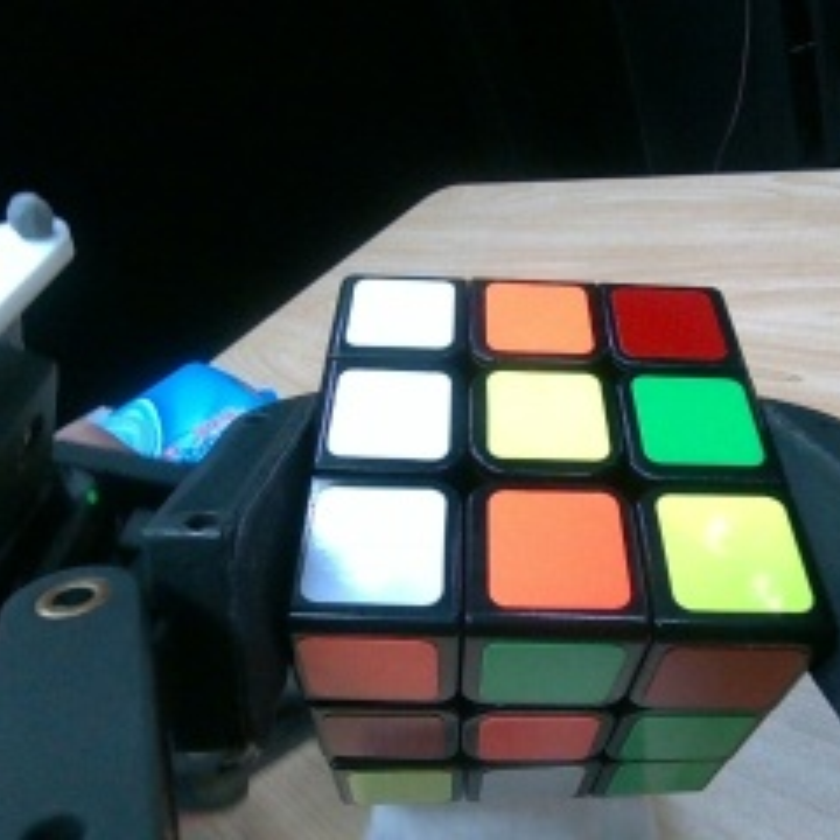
**Question:** how far away is the cube from the camera in this shot
(in meters)
**Answer:** around 0.079 m

**Question:** More than 0.1 m wide: is that true of the cube?
**Answer:** no

